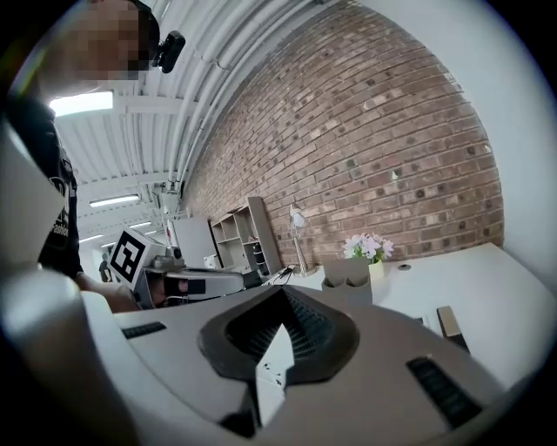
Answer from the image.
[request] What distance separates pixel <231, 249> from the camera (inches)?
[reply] 62 in.
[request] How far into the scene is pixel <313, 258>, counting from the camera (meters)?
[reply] 0.83 m.
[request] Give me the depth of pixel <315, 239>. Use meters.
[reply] 0.80 m.
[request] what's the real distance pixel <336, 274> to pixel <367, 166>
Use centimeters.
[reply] 50 cm.
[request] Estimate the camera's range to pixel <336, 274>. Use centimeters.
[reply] 43 cm.
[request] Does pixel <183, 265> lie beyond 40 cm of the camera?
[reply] Nope.
